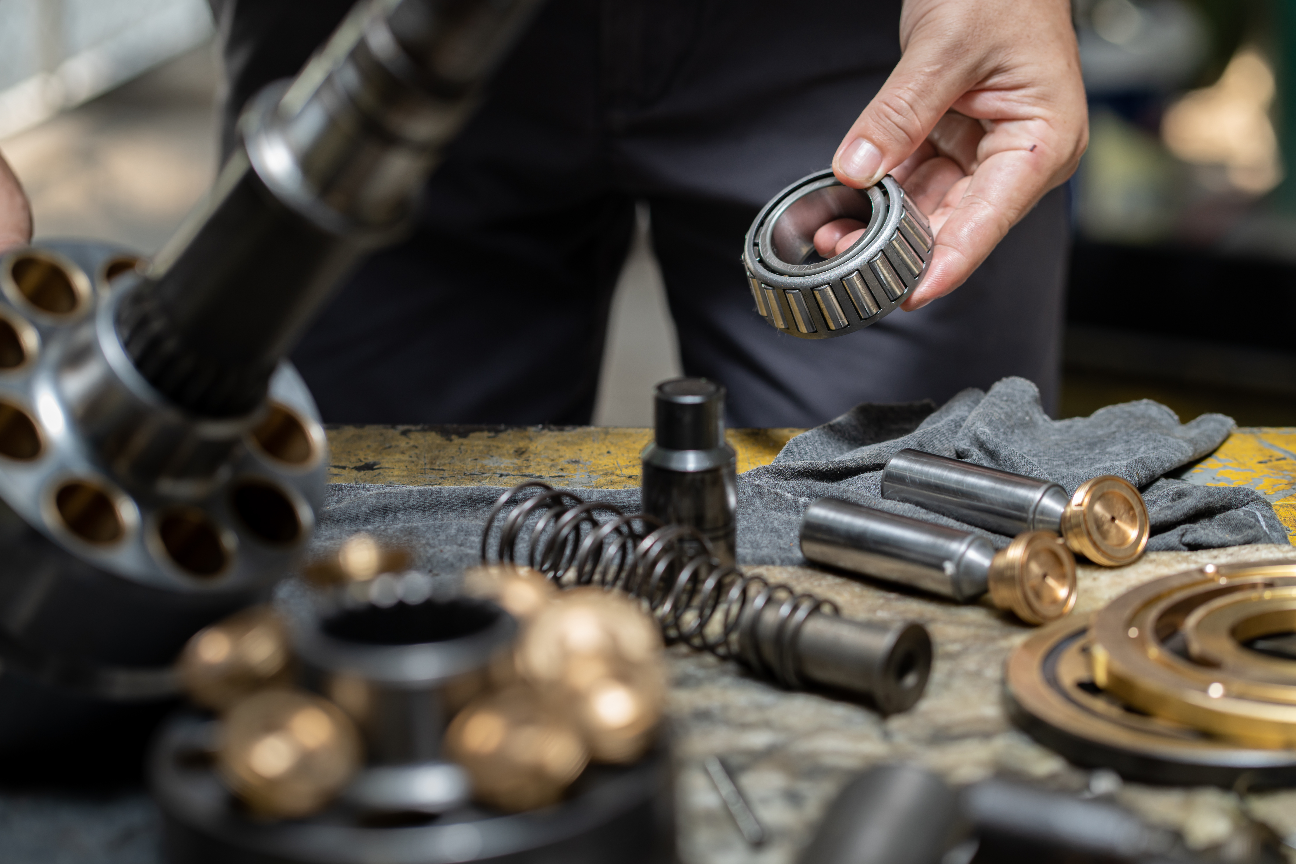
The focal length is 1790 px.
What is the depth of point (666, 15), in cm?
79.3
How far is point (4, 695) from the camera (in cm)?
46.8
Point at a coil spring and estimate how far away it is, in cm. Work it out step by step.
Position in the image: (655, 574)
Endpoints: (494, 507), (795, 636)
Apparent size = √((795 − 494)² + (636 − 507)²) = 327 px
Physical size ≈ 10.2 cm
Distance from the camera = focal length × physical size / apparent size = 1790 × 10.2 / 327 = 55.8 cm
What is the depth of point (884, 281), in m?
0.680
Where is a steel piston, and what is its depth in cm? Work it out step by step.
Position in the image: (944, 560)
Endpoints: (801, 526), (1073, 588)
Apparent size = √((1073 − 801)² + (588 − 526)²) = 279 px
Physical size ≈ 9.0 cm
Distance from the camera = focal length × physical size / apparent size = 1790 × 9.0 / 279 = 57.7 cm
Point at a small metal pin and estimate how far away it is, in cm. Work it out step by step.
Position in the image: (735, 802)
Endpoints: (708, 757), (760, 843)
Apparent size = √((760 − 708)² + (843 − 757)²) = 100 px
Physical size ≈ 2.7 cm
Distance from the camera = focal length × physical size / apparent size = 1790 × 2.7 / 100 = 48.3 cm
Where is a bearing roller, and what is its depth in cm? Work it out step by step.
Position in the image: (844, 275)
Endpoints: (750, 285), (928, 224)
Apparent size = √((928 − 750)² + (285 − 224)²) = 188 px
Physical size ≈ 7.2 cm
Distance from the camera = focal length × physical size / apparent size = 1790 × 7.2 / 188 = 68.6 cm
